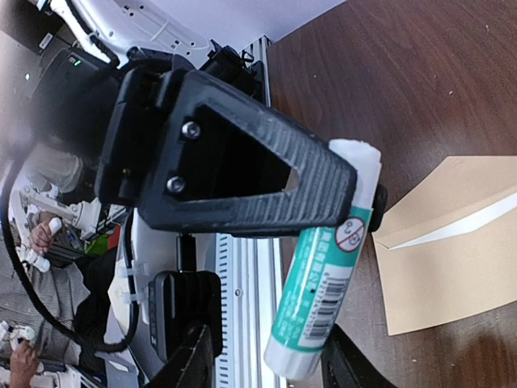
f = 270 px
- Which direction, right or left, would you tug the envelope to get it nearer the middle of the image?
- left
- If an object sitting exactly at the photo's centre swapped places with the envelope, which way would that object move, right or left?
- right
